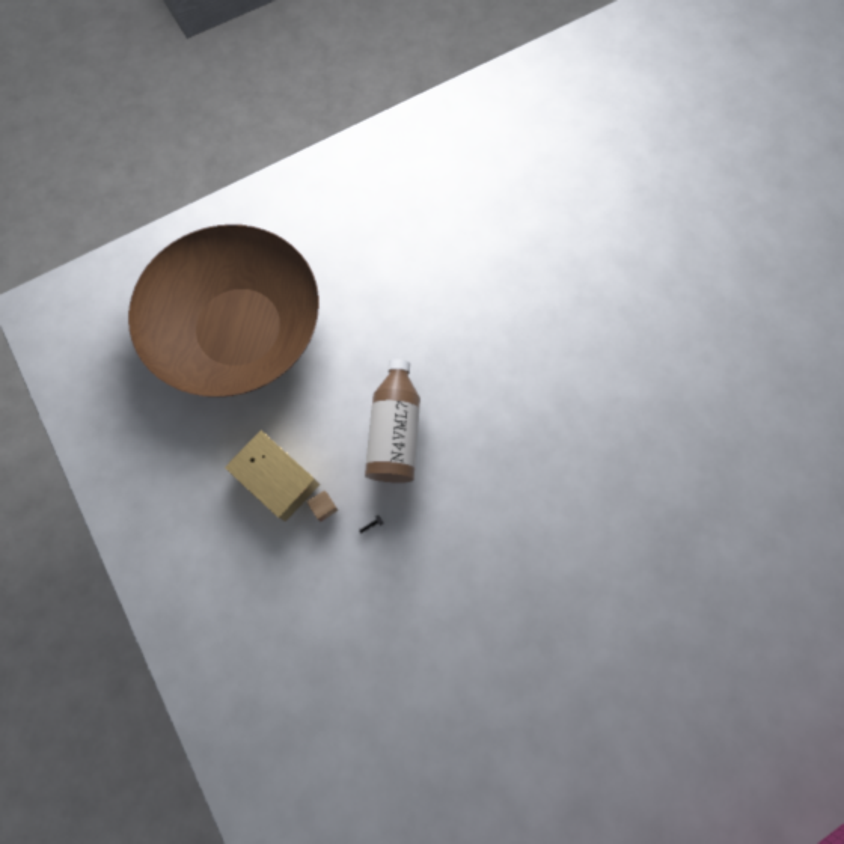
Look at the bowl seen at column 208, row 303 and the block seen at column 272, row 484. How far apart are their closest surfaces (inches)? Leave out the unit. 2
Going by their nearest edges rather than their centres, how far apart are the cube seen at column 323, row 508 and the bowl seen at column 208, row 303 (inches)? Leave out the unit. 6
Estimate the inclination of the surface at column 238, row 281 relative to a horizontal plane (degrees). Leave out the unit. 30
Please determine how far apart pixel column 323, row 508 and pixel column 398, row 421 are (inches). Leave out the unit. 6
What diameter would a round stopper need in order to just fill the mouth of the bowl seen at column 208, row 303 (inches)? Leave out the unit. 10
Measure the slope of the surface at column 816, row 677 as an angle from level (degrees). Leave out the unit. 0
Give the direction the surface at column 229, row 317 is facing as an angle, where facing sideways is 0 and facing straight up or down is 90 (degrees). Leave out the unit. 90
